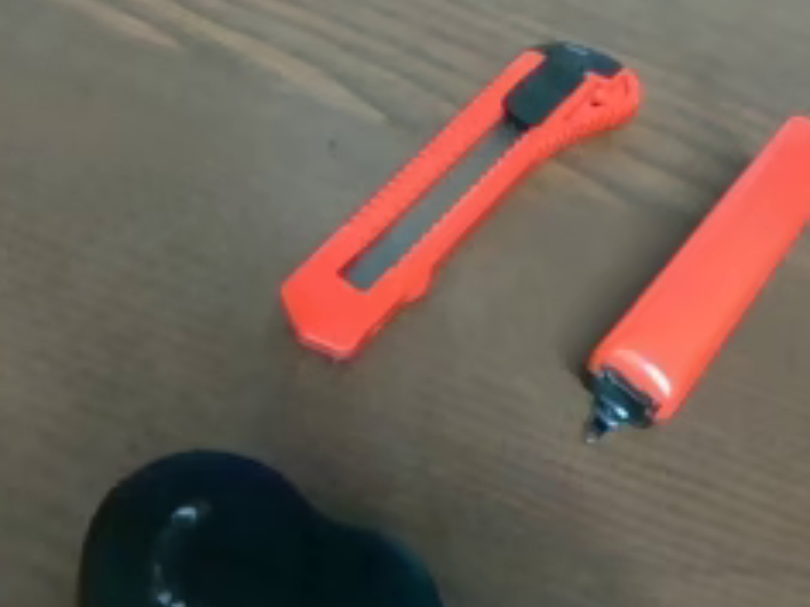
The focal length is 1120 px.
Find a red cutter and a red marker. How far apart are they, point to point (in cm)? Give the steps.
Red cutter: at (564, 90), depth ≈ 32.6 cm
Red marker: at (664, 341), depth ≈ 25.6 cm
Gap in the image plane ≈ 6.5 cm
Depth gap = 32.6 - 25.6 = 7.0 cm
Distance = √(gap in the image plane² + depth gap²) = √(6.5² + 7.0²) = 9.6 cm
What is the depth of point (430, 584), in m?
0.219
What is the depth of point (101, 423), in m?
0.237
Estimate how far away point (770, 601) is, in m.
0.251
